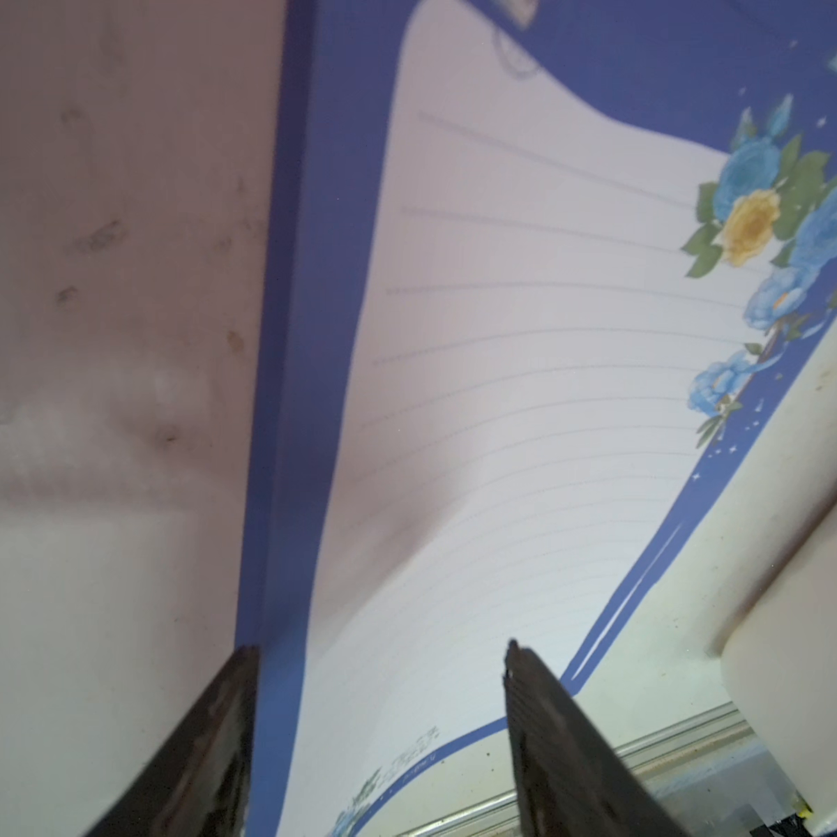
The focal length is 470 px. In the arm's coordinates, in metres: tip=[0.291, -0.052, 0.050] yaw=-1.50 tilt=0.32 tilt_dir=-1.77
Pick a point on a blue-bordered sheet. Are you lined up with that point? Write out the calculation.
Blue-bordered sheet: at (589, 199)
Where the gripper would land: (338, 538)
Error right in the image ≈ 0.056 m
Error up in the image ≈ 0.077 m
Image right, in the arm's axes = (cos(yaw), sin(yaw)) = (cos(-1.50), sin(-1.50)) = (0.071, -0.997)
Image up, in the arm's axes = (-sin(yaw), cos(yaw)) = (0.997, 0.071)
Move = error right × image right + error up × image up = 0.056 × (0.071, -0.997) + 0.077 × (0.997, 0.071) = (0.081, -0.050) m
Goal = tip + move = (0.291, -0.052) + (0.081, -0.050) = (0.372, -0.102) m
Length of the move = √(0.081² + (-0.050)²) = 0.095 m
Lined up (within 0.02 m)? 0.095 ≥ 0.02, so no
